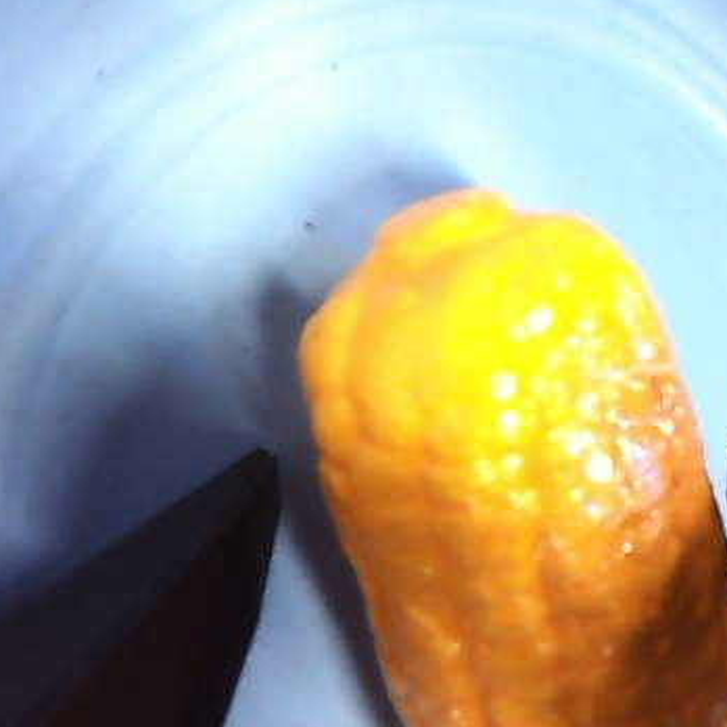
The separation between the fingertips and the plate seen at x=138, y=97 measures 0.074 meters.
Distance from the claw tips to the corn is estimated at 0.024 meters.
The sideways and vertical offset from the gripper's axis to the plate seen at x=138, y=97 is 0.053 meters to the left and 0.043 meters up.
